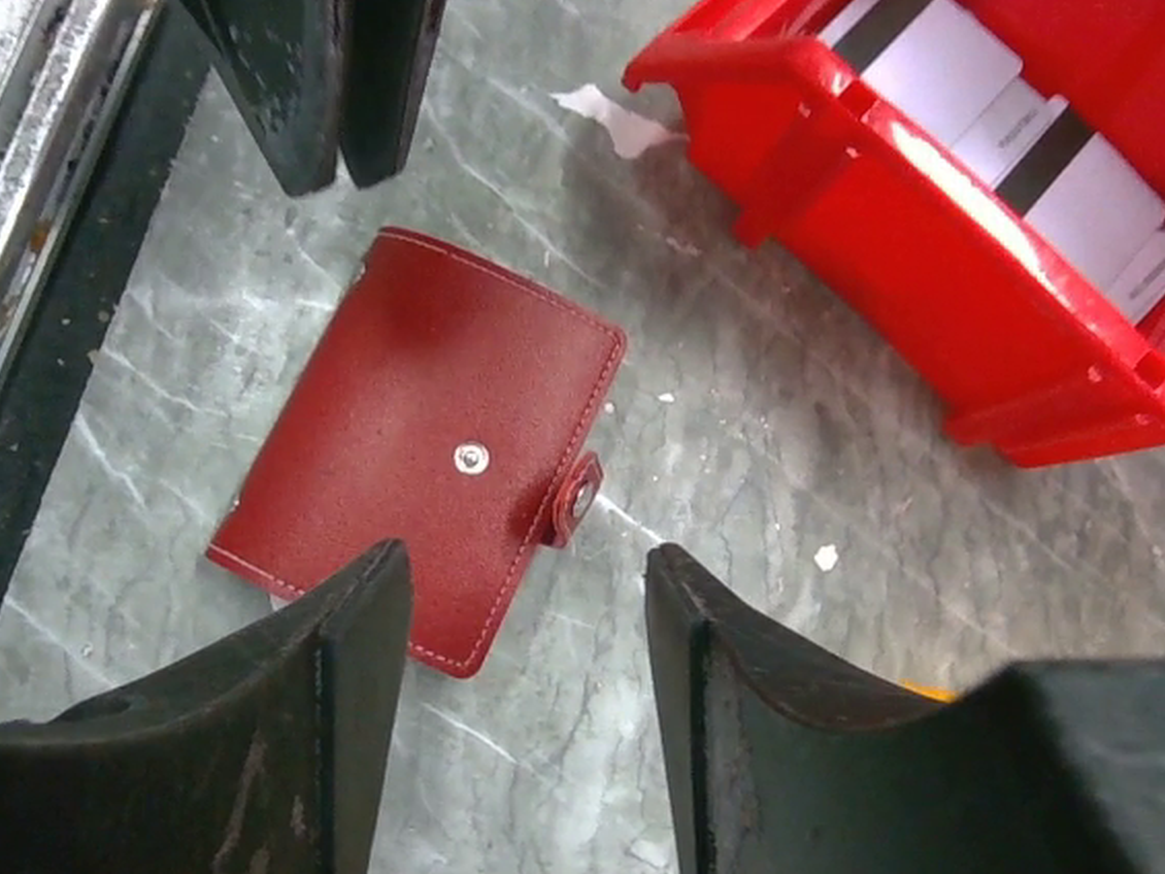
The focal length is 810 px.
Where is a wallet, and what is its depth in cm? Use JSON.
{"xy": [440, 413], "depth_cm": 21.4}
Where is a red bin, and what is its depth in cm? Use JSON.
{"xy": [1044, 376], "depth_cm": 19.9}
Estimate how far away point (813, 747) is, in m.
0.05
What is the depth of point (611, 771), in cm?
23.1
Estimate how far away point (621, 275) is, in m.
0.25
